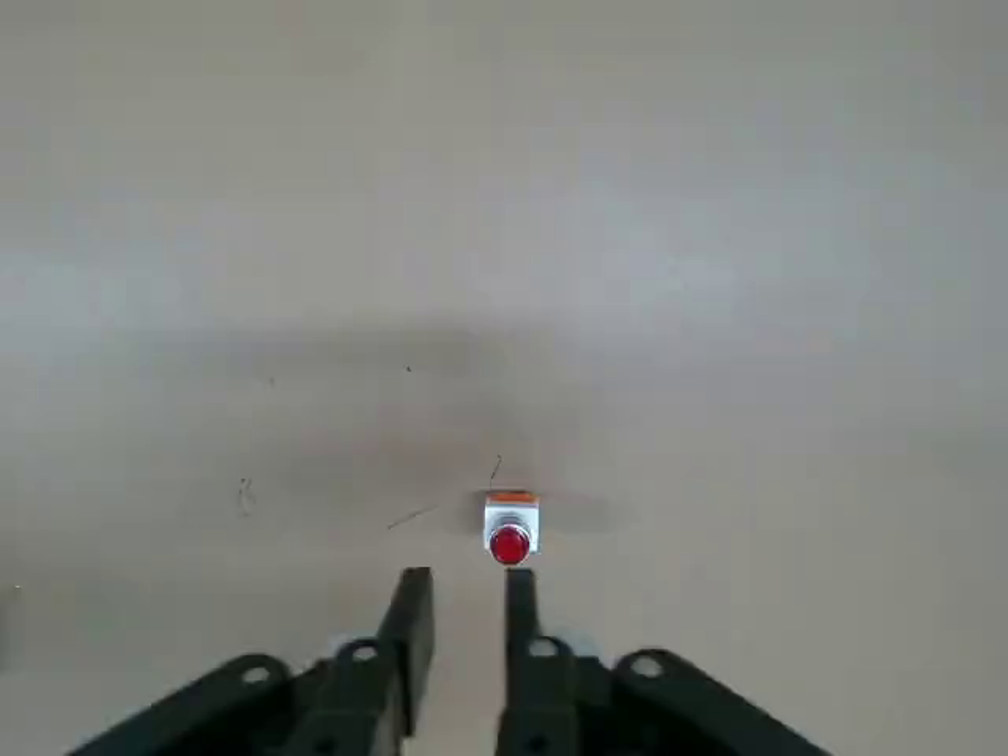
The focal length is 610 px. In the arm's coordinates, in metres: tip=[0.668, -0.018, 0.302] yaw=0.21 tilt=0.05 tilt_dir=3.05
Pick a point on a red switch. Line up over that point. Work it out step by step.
Red switch: pixel (511, 534)
Where the gripper would land: (515, 414)
Error right in the picture ≈ -0.001 m
Error up in the picture ≈ -0.065 m
Picture right, in the arm's axes = (cos(yaw), sin(yaw)) = (cos(0.21), sin(0.21)) = (0.978, 0.208)
Picture up, in the arm's axes = (-sin(yaw), cos(yaw)) = (-0.208, 0.978)
Move = error right × picture right + error up × picture up = -0.001 × (0.978, 0.208) + (-0.065) × (-0.208, 0.978) = (0.013, -0.064) m
New position = tip + move = (0.668, -0.018) + (0.013, -0.064) = (0.681, -0.082) m
Length of the move = √(0.013² + (-0.064)²) = 0.065 m
Lined up already (within 0.02 m)? 0.065 ≥ 0.02, so no
